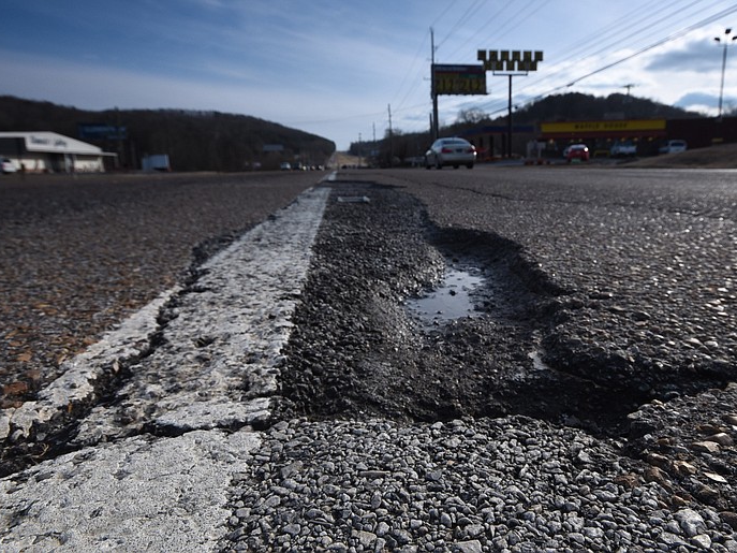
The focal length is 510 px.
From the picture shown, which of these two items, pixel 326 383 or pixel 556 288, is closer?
pixel 326 383

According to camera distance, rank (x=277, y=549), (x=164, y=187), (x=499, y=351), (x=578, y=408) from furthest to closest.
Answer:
(x=164, y=187) > (x=499, y=351) > (x=578, y=408) > (x=277, y=549)

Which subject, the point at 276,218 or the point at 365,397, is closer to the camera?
the point at 365,397

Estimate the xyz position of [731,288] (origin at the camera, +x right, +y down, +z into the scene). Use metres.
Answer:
(1.63, 0.05, 2.22)

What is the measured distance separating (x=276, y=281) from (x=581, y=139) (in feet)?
249

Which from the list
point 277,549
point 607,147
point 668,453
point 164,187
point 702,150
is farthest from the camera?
point 607,147

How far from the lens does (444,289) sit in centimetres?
292

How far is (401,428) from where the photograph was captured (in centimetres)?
127

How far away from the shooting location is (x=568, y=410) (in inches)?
54.7

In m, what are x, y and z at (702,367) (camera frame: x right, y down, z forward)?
(0.99, 0.27, 1.48)

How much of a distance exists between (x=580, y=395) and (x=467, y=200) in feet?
19.3

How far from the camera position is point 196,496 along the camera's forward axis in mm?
995

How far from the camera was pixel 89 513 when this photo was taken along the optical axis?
96 cm

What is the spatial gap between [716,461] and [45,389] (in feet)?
5.62

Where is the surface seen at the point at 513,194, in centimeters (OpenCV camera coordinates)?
(220, -124, 760)

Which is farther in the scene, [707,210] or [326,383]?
[707,210]

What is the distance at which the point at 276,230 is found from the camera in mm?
4765

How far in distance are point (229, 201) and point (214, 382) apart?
287 inches

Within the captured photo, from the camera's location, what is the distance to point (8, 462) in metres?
1.16

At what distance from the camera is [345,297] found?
7.96ft

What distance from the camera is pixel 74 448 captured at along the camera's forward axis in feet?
3.94

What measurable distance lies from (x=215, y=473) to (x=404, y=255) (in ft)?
8.87

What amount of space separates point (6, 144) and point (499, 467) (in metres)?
92.8
